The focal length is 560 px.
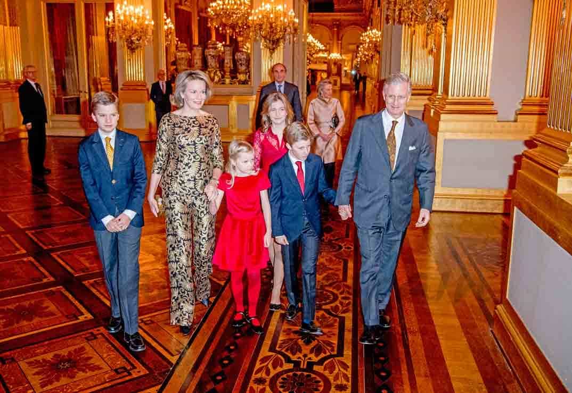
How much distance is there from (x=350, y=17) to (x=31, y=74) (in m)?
29.6

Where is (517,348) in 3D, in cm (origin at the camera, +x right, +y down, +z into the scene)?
(132, 87, 318)

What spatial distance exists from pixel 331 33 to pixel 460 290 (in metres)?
33.4

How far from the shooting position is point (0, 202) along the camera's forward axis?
7.14m

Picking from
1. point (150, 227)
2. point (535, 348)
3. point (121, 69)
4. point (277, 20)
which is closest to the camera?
point (535, 348)

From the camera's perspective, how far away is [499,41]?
6.72m

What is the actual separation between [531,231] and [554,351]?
730 millimetres

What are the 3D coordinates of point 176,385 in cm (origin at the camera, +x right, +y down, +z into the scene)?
(-60, 103, 302)

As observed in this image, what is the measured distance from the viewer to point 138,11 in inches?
465

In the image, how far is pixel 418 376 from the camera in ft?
10.3

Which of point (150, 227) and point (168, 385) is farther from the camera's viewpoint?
point (150, 227)

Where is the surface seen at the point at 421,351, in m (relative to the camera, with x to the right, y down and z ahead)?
(0.83, 0.95, 3.41)

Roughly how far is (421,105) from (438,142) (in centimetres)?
470

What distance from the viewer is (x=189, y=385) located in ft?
9.87

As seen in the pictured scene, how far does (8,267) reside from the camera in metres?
4.86

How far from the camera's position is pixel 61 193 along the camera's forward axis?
7.64m

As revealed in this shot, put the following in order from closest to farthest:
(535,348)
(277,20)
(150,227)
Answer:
(535,348)
(150,227)
(277,20)

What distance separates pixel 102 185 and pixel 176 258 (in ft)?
2.21

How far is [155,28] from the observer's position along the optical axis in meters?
13.2

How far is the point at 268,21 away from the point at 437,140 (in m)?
5.48

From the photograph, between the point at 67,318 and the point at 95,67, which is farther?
the point at 95,67

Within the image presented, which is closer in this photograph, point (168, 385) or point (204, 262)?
point (168, 385)

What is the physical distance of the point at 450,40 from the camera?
22.4ft
